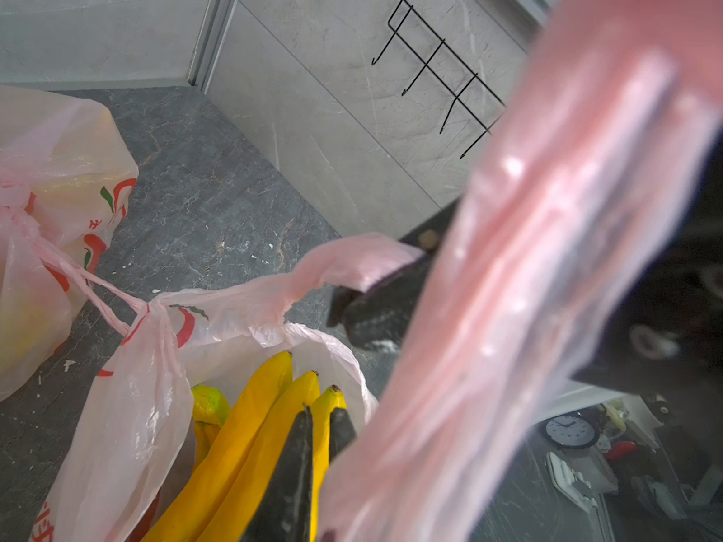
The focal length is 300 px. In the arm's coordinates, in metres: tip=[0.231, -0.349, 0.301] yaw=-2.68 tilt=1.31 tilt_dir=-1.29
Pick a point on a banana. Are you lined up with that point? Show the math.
Banana: at (229, 522)
Where the gripper would land if lowered straight down: (146, 529)
Gap right in the picture ≈ -0.008 m (measured parallel to the ground, though from here the point appears right of the landing spot)
Gap up in the picture ≈ -0.017 m (measured parallel to the ground, though from here the point appears above the landing spot)
Picture right, in the arm's axes = (cos(yaw), sin(yaw)) = (cos(-2.68), sin(-2.68)) = (-0.895, -0.445)
Picture up, in the arm's axes = (-sin(yaw), cos(yaw)) = (0.445, -0.895)
Move = gap right · picture right + gap up · picture up = -0.008 · (-0.895, -0.445) + (-0.017) · (0.445, -0.895) = (0.000, 0.019) m
Target = tip + move = (0.231, -0.349) + (0.000, 0.019) = (0.231, -0.330) m
Distance to move = √(0.000² + 0.019²) = 0.019 m
Lined up (within 0.02 m)? 0.019 < 0.02, so yes
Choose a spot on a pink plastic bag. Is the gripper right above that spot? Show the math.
Pink plastic bag: at (12, 168)
Where the gripper would land if lowered straight down: (146, 529)
Gap right in the picture ≈ -0.187 m
Gap up in the picture ≈ 0.172 m
Picture right, in the arm's axes = (cos(yaw), sin(yaw)) = (cos(-2.68), sin(-2.68)) = (-0.895, -0.445)
Picture up, in the arm's axes = (-sin(yaw), cos(yaw)) = (0.445, -0.895)
Move = gap right · picture right + gap up · picture up = -0.187 · (-0.895, -0.445) + 0.172 · (0.445, -0.895) = (0.244, -0.071) m
Target = tip + move = (0.231, -0.349) + (0.244, -0.071) = (0.475, -0.420) m
Distance to move = √(0.244² + (-0.071)²) = 0.254 m
Lined up (within 0.02 m)? 0.254 ≥ 0.02, so no
